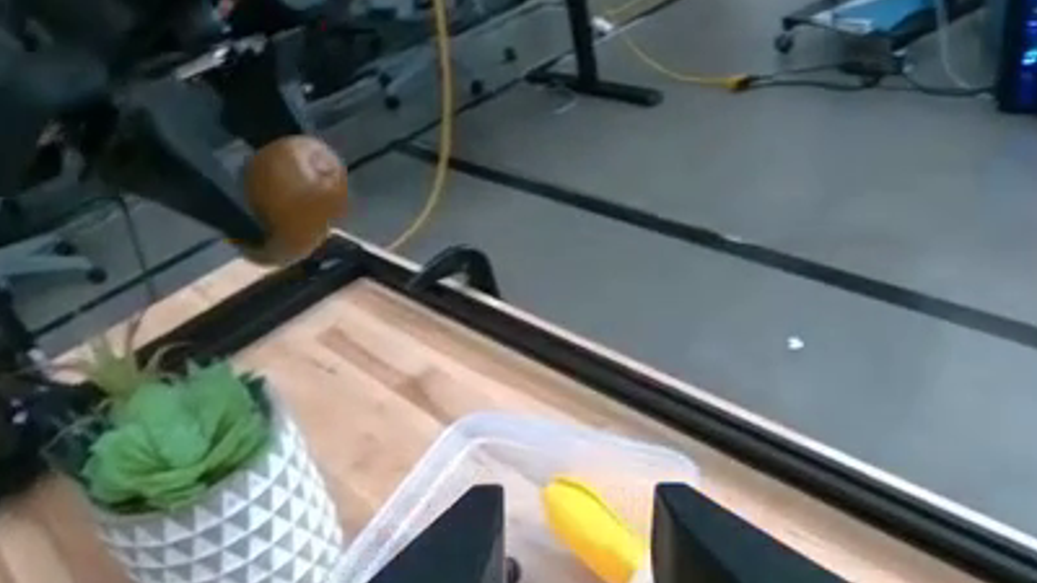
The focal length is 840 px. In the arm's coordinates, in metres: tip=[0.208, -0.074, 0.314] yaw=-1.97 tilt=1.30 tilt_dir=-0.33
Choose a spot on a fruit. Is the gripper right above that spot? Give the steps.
Fruit: at (291, 187)
Spot straight below the gripper: below the picture
Offset right in the picture ~ -0.131 m
Offset up in the picture ~ 0.297 m
Picture right, in the arm's axes = (cos(yaw), sin(yaw)) = (cos(-1.97), sin(-1.97)) = (-0.389, -0.921)
Picture up, in the arm's axes = (-sin(yaw), cos(yaw)) = (0.921, -0.389)
Move = offset right * picture right + offset up * picture up = -0.131 * (-0.389, -0.921) + 0.297 * (0.921, -0.389) = (0.324, 0.005) m
Goal = tip + move = (0.208, -0.074) + (0.324, 0.005) = (0.532, -0.069) m
Distance to move = sqrt(0.324**2 + 0.005**2) = 0.324 m
Lined up (within 0.02 m)? 0.324 >= 0.02, so no
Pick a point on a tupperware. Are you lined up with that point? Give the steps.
Tupperware: at (444, 478)
Spot straight below the gripper: below the picture
Offset right in the picture ~ -0.118 m
Offset up in the picture ~ 0.318 m
Picture right, in the arm's axes = (cos(yaw), sin(yaw)) = (cos(-1.97), sin(-1.97)) = (-0.389, -0.921)
Picture up, in the arm's axes = (-sin(yaw), cos(yaw)) = (0.921, -0.389)
Move = offset right * picture right + offset up * picture up = -0.118 * (-0.389, -0.921) + 0.318 * (0.921, -0.389) = (0.339, -0.015) m
Goal = tip + move = (0.208, -0.074) + (0.339, -0.015) = (0.547, -0.089) m
Distance to move = sqrt(0.339**2 + (-0.015)**2) = 0.339 m
Lined up (within 0.02 m)? 0.339 >= 0.02, so no
